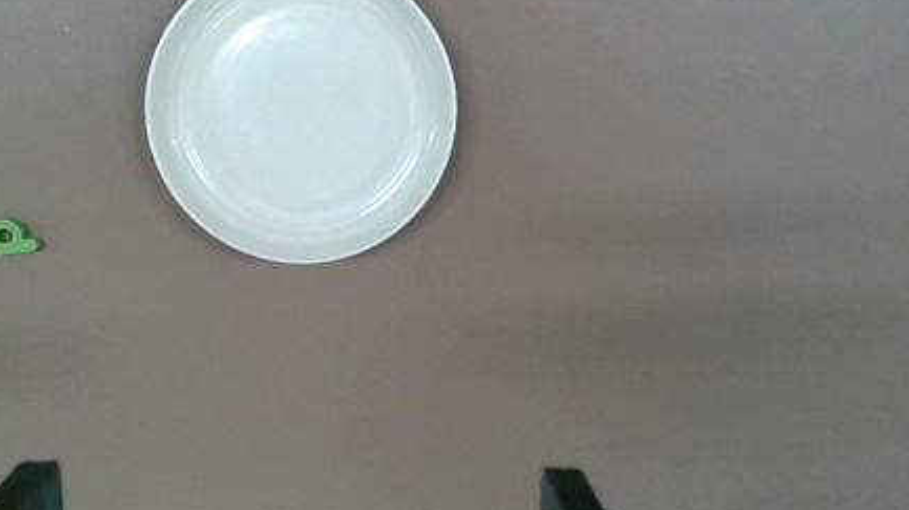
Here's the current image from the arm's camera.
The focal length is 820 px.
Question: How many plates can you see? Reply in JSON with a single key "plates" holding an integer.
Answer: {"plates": 1}

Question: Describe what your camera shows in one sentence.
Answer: An empty, round, whitish plate lies on a plain brownish-grey surface, with part of a small green object at the left edge and the dark tips of my gripper at the bottom.

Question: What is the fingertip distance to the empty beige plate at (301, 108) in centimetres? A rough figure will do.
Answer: 39 cm

